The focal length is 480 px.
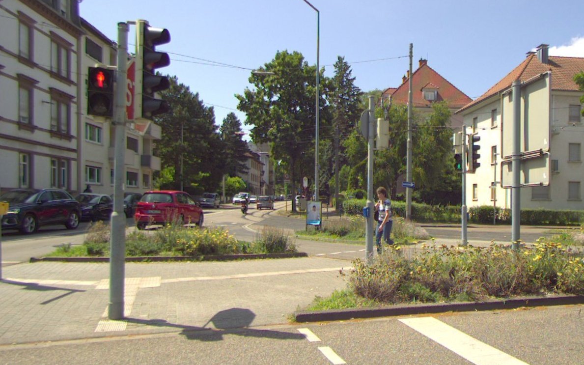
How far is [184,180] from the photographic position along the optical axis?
67.7 metres

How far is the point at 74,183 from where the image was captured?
33.3 m

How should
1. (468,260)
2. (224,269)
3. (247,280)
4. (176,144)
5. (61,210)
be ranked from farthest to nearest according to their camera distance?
(176,144) → (61,210) → (224,269) → (247,280) → (468,260)

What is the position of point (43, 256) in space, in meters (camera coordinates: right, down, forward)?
(-4.91, 1.43, 10.41)

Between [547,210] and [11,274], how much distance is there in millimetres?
32107

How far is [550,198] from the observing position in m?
35.3

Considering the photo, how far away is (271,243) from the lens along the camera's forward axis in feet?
38.1

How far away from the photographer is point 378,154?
113 ft

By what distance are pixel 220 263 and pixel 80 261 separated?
2.64 metres

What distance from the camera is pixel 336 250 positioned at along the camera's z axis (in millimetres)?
12051

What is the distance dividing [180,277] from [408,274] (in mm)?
3724

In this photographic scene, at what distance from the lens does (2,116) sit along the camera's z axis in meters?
26.2

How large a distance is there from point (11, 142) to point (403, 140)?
23242 mm

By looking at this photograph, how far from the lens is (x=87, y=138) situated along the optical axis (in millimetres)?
35208

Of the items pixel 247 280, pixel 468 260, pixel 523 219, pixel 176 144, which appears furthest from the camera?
pixel 176 144

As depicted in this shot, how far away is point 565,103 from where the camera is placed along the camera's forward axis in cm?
3552

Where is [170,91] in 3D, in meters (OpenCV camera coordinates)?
(-13.20, -9.62, 56.34)

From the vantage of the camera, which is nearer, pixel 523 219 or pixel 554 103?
pixel 523 219

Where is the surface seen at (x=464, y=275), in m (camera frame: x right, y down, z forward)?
(2.56, 1.32, 6.86)

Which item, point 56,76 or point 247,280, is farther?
point 56,76

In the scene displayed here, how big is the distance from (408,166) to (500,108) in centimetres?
2492

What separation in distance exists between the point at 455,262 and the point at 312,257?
13.7ft

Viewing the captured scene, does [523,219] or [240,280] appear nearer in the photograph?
[240,280]
